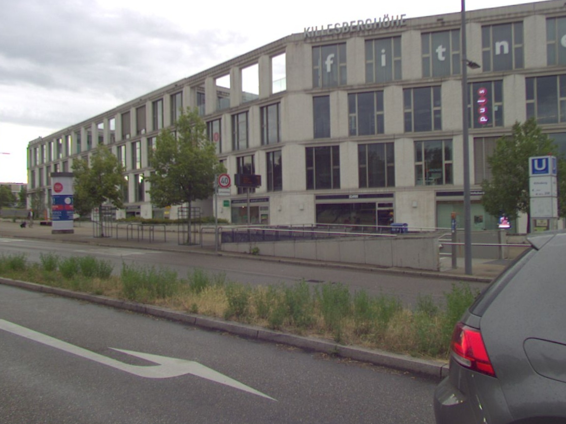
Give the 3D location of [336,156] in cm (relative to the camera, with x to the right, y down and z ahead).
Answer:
(445, -447, 4192)

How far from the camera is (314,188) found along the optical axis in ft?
133

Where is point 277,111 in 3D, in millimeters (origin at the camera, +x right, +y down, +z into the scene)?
(-399, -8197, 42413)

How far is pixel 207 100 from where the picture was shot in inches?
1944

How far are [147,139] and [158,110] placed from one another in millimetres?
3467

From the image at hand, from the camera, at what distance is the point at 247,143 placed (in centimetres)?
4550

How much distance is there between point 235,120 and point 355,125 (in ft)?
42.1

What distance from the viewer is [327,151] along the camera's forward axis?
135ft

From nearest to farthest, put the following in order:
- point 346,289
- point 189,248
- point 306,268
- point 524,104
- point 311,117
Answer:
point 346,289
point 306,268
point 189,248
point 524,104
point 311,117

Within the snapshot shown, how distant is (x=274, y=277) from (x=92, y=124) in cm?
6470

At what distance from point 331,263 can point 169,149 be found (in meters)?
10.6

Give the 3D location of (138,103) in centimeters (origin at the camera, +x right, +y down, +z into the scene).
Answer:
(-1750, -1279, 6092)

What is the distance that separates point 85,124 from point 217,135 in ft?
112

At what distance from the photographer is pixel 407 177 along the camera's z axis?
38.0m

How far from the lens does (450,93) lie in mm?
37177

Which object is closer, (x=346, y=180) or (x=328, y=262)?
(x=328, y=262)

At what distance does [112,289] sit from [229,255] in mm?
10721

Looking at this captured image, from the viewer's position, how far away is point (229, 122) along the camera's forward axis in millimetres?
46877

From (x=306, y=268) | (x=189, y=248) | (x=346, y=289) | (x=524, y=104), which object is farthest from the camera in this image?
(x=524, y=104)

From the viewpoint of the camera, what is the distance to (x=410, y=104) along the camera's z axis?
38245 mm

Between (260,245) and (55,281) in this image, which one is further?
(260,245)

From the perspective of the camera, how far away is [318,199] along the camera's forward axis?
131ft

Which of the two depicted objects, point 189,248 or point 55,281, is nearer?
point 55,281
